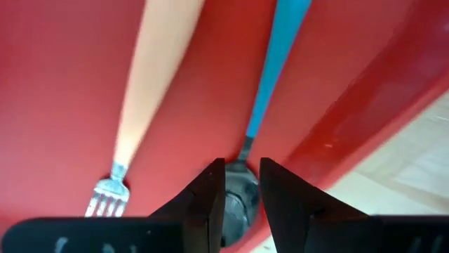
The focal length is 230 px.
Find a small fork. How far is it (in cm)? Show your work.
Location: (111, 192)
Endpoints: (94, 187), (127, 199)
Size in the image = √((127 − 94)² + (199 − 187)²) = 35 px
Real size ≈ 2.6 cm
Distance from the camera = focal length × real size / size in the image = 230 × 2.6 / 35 = 17.1 cm
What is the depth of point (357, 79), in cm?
10.5
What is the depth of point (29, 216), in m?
0.203
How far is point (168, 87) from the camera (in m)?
0.114
